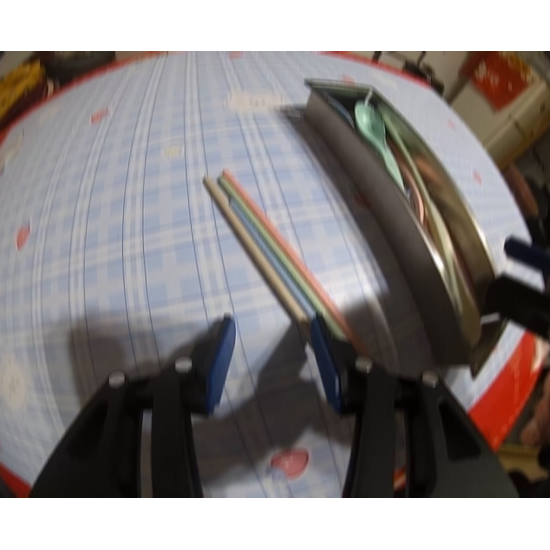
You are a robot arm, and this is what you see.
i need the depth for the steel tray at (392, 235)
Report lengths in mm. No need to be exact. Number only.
158
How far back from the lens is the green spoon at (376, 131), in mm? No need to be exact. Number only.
186
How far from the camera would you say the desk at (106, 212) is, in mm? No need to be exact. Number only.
134
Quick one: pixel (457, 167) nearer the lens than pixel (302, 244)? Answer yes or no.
no
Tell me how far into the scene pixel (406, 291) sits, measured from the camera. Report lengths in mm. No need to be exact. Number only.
157
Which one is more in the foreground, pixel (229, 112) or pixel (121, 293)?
pixel (121, 293)
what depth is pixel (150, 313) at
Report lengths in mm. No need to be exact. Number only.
123
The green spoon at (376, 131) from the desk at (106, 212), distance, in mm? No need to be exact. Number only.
259
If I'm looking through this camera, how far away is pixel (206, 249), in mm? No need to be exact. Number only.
141
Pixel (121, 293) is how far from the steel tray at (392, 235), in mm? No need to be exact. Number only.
196
